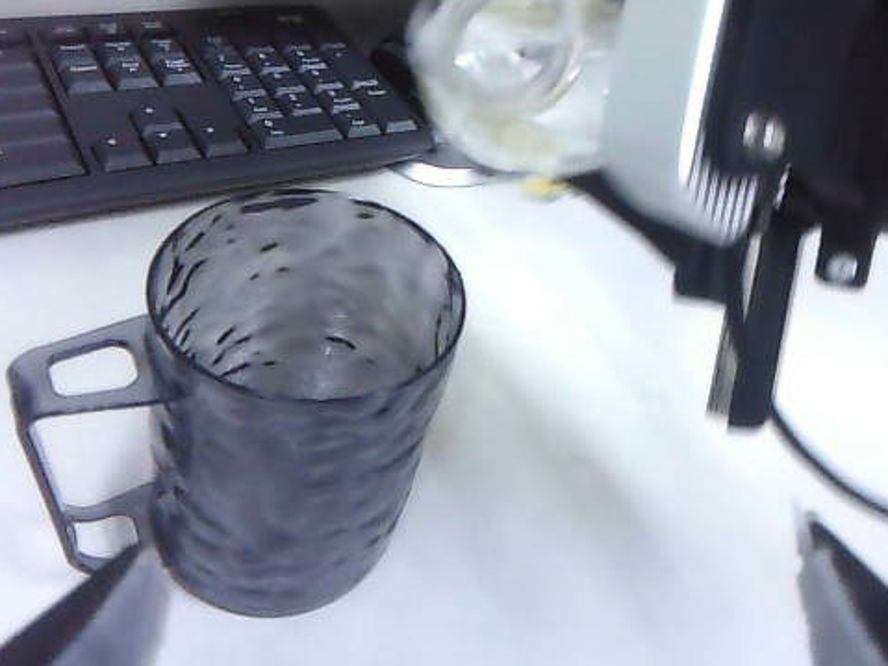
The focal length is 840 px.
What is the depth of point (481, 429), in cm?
30.4
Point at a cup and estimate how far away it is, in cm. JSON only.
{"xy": [291, 349], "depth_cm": 21.9}
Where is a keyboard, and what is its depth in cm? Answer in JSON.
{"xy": [93, 114], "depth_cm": 34.7}
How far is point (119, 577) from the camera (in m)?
0.086
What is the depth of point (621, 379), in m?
0.345
